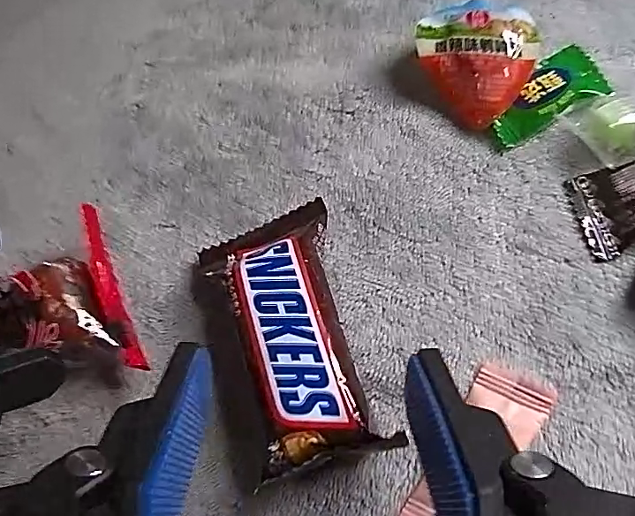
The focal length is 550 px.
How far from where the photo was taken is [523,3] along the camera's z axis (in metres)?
0.18

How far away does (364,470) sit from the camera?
137 mm

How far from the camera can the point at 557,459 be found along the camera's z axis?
4.99 inches

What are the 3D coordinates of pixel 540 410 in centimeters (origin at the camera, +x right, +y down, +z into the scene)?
(5.9, 4.1, 13.3)

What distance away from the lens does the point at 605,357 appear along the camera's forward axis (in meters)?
0.13

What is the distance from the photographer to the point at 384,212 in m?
0.16

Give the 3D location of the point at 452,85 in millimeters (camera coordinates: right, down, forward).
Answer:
(44, -55, 164)

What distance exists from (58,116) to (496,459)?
0.700 ft

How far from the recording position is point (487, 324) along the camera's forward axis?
0.475 ft

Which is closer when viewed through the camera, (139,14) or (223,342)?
(223,342)

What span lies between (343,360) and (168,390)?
0.05 metres

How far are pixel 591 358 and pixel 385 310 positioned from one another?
0.06m

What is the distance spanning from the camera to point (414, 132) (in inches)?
6.77

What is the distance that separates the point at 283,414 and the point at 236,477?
1.28 inches

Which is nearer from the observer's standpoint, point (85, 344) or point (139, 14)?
point (85, 344)

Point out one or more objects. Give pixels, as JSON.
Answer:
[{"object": "small pink packet", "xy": [508, 409]}]

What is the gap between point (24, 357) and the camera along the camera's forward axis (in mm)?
127

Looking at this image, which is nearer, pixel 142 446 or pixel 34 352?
pixel 142 446
